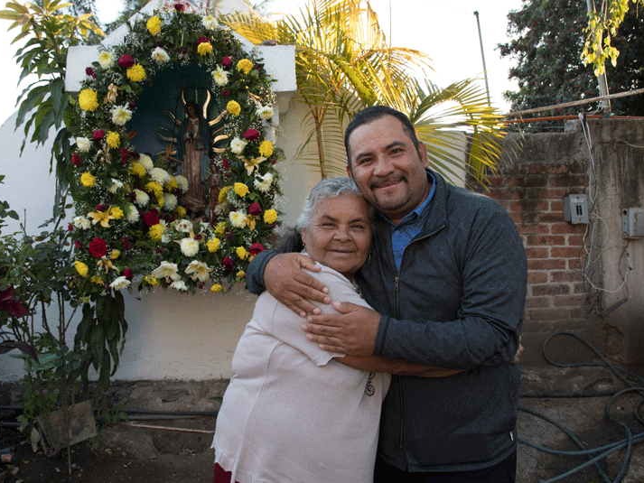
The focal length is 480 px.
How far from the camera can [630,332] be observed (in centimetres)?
380

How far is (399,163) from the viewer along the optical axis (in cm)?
146

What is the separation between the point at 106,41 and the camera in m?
2.80

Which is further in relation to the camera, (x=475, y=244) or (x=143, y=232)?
(x=143, y=232)

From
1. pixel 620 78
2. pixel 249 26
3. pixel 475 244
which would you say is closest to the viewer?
pixel 475 244

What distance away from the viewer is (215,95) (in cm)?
317

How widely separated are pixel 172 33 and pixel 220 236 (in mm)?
1227

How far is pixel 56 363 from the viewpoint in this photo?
2.50m

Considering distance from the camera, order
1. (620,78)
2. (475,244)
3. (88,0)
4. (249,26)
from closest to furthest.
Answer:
(475,244)
(249,26)
(620,78)
(88,0)

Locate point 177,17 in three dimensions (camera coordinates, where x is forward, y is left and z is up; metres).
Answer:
(2.79, 0.85, 1.32)

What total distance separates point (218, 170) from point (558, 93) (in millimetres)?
9262

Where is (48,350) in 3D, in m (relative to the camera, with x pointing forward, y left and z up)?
(2.57, 1.51, -0.60)

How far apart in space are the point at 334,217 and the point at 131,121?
2493mm

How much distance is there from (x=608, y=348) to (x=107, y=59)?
13.2ft

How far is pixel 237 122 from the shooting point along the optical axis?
112 inches

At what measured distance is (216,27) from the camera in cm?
282

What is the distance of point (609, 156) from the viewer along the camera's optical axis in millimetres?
3818

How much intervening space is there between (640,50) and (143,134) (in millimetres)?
9213

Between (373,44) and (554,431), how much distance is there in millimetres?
2721

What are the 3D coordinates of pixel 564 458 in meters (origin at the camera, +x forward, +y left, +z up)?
(2.96, -1.43, -1.29)

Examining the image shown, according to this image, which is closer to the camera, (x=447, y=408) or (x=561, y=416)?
(x=447, y=408)

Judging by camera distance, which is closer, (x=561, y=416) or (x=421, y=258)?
(x=421, y=258)

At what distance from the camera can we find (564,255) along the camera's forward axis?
12.4ft
